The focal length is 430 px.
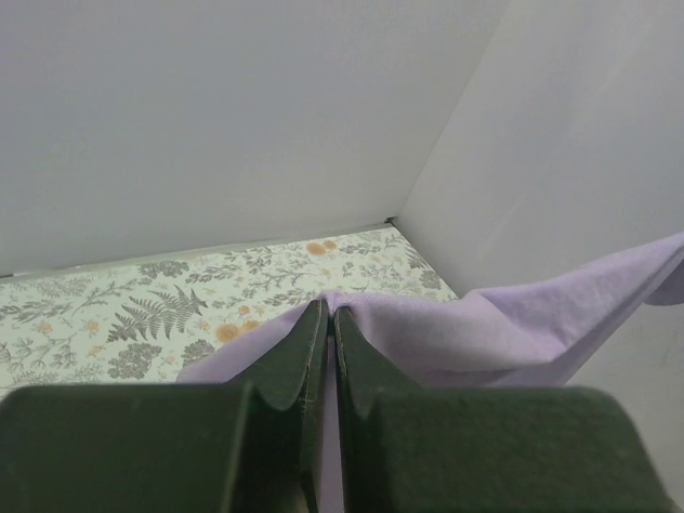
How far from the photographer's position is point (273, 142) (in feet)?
2.335

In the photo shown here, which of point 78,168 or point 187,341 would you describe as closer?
point 78,168

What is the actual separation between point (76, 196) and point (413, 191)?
714 millimetres

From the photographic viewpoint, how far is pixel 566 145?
74.8 cm

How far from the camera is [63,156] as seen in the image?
1.778 ft

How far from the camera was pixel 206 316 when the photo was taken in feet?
2.204

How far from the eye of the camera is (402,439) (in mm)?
31

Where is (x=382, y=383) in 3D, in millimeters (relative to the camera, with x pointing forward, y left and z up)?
(79, -8, -24)

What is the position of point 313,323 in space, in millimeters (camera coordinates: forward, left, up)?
(121, 8, -19)

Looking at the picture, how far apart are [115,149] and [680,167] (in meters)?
0.812

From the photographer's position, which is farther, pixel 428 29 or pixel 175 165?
pixel 428 29

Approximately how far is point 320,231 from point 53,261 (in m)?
0.505

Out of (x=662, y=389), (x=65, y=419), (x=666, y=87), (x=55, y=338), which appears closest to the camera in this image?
(x=65, y=419)

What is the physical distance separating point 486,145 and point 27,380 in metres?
0.861

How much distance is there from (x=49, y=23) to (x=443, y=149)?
74.1 cm

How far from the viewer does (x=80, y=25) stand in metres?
0.457

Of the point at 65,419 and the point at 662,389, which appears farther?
the point at 662,389

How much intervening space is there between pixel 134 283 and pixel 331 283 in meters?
0.349

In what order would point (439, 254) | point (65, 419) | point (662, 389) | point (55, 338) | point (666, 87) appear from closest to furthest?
point (65, 419) → point (55, 338) → point (666, 87) → point (662, 389) → point (439, 254)

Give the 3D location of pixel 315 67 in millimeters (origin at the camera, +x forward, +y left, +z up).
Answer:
(658, 41, 293)

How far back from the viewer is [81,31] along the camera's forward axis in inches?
18.15

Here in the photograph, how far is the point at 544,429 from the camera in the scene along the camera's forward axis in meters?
0.031

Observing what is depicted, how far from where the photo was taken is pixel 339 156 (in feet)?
2.705
